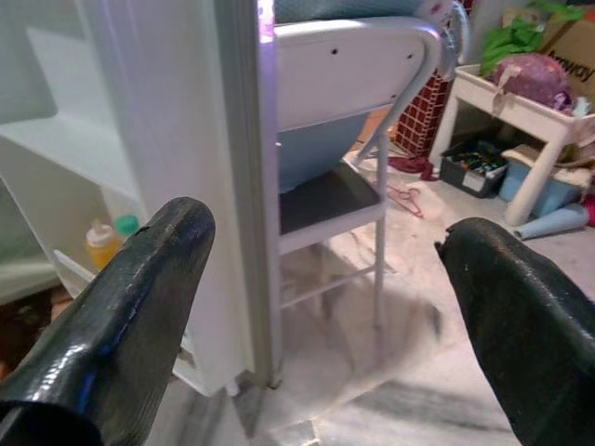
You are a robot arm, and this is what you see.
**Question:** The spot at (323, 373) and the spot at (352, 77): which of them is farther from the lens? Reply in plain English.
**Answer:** The spot at (323, 373), by depth.

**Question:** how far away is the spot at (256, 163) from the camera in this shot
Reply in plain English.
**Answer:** Looks like 35.5 cm.

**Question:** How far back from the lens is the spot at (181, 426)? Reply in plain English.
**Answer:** I'd say 81.6 cm.

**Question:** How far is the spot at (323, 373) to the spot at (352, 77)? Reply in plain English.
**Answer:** It's about 69.0 cm.

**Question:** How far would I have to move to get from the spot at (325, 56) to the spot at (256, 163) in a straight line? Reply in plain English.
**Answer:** roughly 20.1 cm

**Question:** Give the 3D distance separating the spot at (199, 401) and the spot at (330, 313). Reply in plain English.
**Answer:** Just about 39.9 cm.

